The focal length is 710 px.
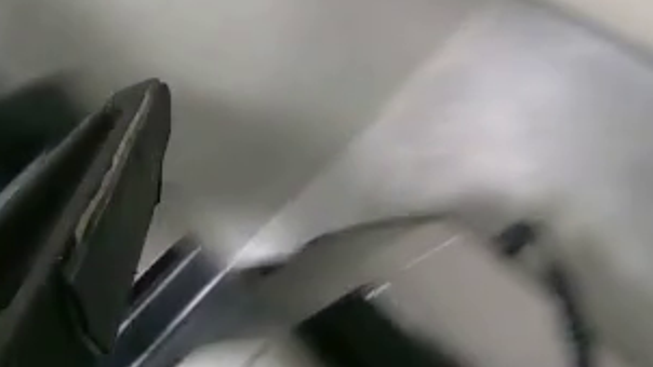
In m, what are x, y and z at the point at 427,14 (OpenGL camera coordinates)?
(0.144, 0.240, -0.979)

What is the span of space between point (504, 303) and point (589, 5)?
343mm

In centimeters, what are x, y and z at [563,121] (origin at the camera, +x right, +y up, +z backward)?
(32.1, 8.3, -92.9)

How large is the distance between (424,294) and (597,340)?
199 millimetres

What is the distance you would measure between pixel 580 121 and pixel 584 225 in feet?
0.483

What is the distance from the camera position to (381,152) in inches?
42.00

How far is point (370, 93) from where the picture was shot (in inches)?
41.76

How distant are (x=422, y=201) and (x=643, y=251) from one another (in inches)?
11.96

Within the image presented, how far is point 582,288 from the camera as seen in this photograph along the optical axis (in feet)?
2.710

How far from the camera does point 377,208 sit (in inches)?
40.75

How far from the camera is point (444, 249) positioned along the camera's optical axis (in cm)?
86.7

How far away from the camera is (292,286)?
846 mm

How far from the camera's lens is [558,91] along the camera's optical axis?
948 millimetres

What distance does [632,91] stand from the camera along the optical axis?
34.99 inches

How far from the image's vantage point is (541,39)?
3.230ft

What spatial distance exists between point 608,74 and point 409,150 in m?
0.301

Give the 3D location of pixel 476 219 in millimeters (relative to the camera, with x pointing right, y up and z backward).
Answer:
(202, -47, -938)

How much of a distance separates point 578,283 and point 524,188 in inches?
5.81
